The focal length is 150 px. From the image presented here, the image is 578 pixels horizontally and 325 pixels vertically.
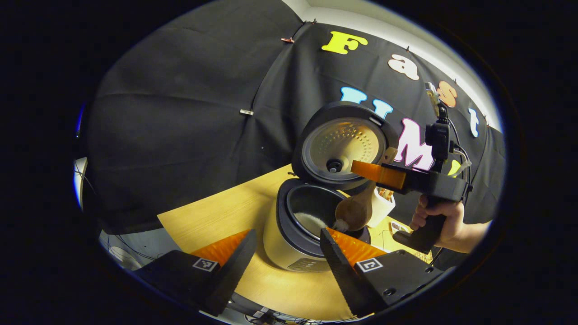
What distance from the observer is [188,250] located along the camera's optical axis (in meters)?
0.197

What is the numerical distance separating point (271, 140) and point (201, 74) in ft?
2.024

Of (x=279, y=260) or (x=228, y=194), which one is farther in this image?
(x=228, y=194)

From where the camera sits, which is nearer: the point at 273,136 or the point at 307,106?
the point at 307,106

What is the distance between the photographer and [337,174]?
0.370 m

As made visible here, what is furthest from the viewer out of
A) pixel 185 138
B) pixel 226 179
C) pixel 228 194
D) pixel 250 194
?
pixel 226 179

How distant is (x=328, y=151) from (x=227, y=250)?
30.5 centimetres

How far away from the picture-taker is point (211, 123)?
0.650 metres

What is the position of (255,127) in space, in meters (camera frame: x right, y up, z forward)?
(-0.217, 0.282, 0.901)

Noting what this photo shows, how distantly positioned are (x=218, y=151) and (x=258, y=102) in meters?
0.439

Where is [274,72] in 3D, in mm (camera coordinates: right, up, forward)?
(-95, 706, 781)

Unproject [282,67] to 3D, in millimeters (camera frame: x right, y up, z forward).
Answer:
(-44, 764, 770)

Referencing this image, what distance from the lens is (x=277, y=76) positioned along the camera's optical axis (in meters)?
0.801

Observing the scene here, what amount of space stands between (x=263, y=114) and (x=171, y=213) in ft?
2.664

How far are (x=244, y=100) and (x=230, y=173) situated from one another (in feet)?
1.853

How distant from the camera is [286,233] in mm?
206

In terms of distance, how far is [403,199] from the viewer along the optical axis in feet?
2.260

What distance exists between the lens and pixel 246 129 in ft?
2.944

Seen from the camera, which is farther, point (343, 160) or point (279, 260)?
point (343, 160)

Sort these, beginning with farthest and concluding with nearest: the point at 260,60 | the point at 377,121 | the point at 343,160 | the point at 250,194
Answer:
the point at 260,60 > the point at 250,194 > the point at 343,160 > the point at 377,121

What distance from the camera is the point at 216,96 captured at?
58.5cm

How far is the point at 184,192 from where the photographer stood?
26.29 inches

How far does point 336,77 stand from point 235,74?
59.8 cm
